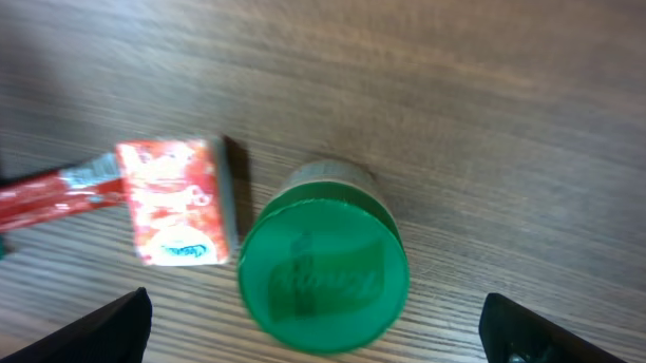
How far is point <160, 243> to the green-lidded jar located at <321, 271>? (Unit: mm) Just the number.
113

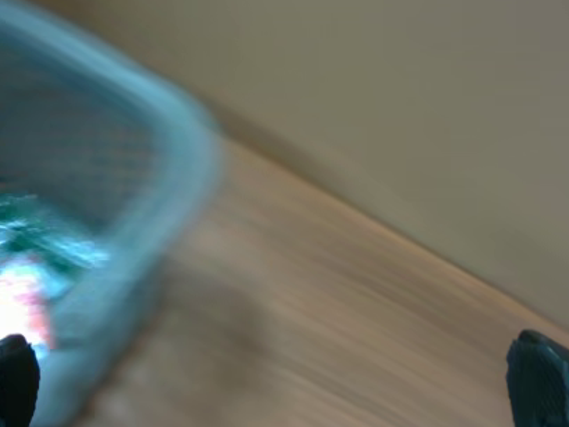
How far is point <260, 106> to point <548, 13>? (Unit: mm) Just the number.
342

